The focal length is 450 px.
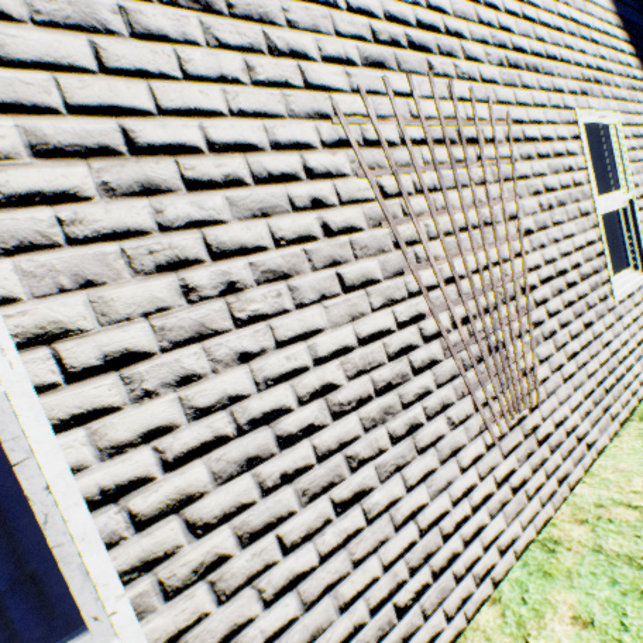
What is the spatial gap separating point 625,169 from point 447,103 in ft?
8.98

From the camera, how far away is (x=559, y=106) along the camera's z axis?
3410 mm

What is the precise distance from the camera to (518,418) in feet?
8.37

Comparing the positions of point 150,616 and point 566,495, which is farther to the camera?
point 566,495

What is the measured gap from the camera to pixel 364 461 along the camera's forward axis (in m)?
1.82

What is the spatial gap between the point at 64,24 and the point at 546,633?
284 cm

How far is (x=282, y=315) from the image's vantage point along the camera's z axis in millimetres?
1702

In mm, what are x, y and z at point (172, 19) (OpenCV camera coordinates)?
(-471, -973, 1633)

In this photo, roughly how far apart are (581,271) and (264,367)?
2834mm

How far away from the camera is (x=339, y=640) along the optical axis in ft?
5.32

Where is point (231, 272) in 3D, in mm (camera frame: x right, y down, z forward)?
(-297, -156, 1611)

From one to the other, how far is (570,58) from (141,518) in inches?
171

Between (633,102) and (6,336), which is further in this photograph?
(633,102)

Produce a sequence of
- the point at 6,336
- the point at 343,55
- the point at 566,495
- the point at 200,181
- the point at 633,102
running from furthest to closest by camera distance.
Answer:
the point at 633,102 → the point at 566,495 → the point at 343,55 → the point at 200,181 → the point at 6,336

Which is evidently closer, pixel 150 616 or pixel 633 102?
pixel 150 616

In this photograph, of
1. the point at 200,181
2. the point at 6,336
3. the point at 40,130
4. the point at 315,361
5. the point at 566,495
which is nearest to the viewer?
the point at 6,336

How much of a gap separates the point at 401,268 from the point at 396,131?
2.20ft

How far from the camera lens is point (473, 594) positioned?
210 centimetres

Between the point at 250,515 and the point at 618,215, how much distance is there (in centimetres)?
461

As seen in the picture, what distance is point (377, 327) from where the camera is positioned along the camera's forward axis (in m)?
1.98

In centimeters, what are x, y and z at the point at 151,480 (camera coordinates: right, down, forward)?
(-49, 48, 135)

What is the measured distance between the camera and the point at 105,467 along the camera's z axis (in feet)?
4.23

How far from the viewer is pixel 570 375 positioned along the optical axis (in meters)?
3.02
